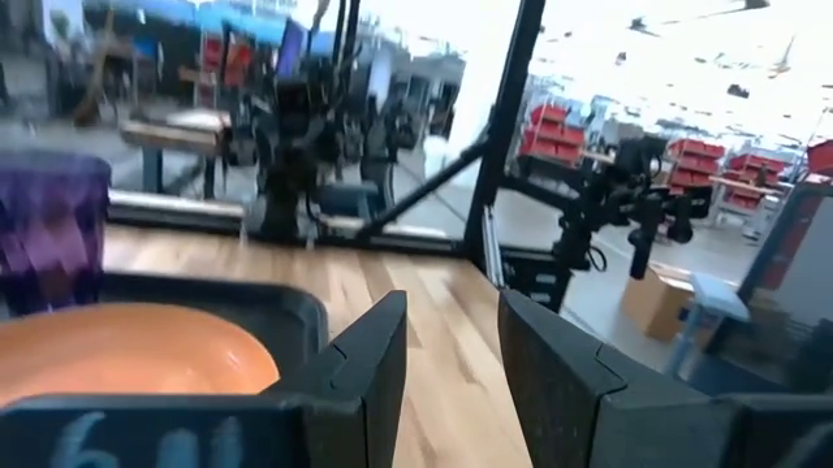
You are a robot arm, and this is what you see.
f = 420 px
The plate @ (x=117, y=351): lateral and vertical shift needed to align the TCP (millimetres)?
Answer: 279 millimetres to the left / 166 millimetres down
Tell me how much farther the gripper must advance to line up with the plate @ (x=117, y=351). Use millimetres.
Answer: 216 millimetres
